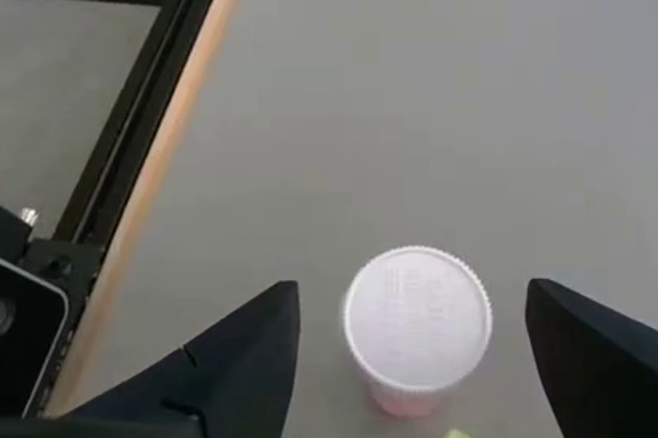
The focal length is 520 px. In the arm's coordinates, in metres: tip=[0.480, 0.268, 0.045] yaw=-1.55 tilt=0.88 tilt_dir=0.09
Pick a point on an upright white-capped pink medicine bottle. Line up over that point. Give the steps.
Upright white-capped pink medicine bottle: at (416, 327)
Spot straight below the gripper: (422, 312)
Offset right in the picture ≈ -0.001 m
Offset up in the picture ≈ -0.009 m
Picture right, in the arm's axes = (cos(yaw), sin(yaw)) = (cos(-1.55), sin(-1.55)) = (0.021, -1.000)
Picture up, in the arm's axes = (-sin(yaw), cos(yaw)) = (1.000, 0.021)
Move = offset right * picture right + offset up * picture up = -0.001 * (0.021, -1.000) + (-0.009) * (1.000, 0.021) = (-0.009, 0.001) m
Goal = tip + move = (0.480, 0.268) + (-0.009, 0.001) = (0.471, 0.269) m
Distance to move = sqrt((-0.009)^2 + 0.001^2) = 0.009 m
Lined up to begin with (within 0.02 m)? 0.009 < 0.02, so yes
